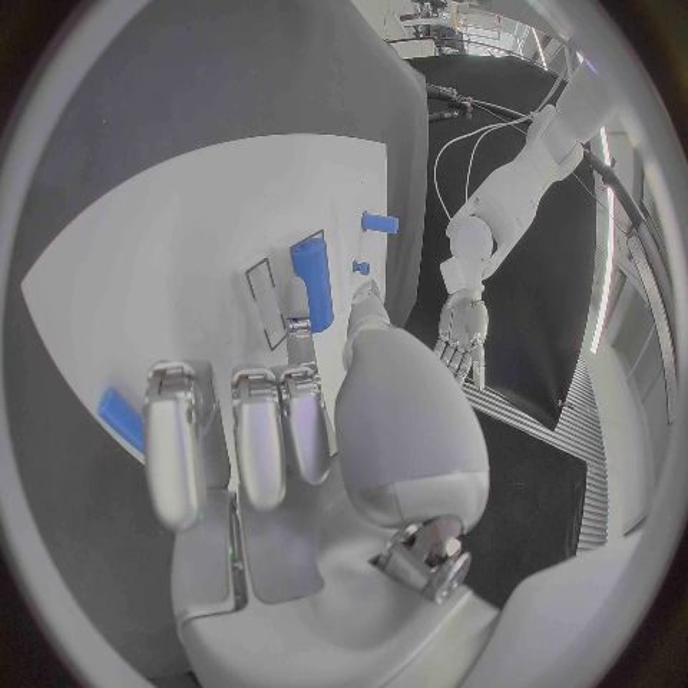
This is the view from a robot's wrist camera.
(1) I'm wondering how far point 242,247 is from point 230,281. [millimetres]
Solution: about 21 millimetres
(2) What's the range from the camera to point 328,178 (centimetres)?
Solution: about 16.6 centimetres
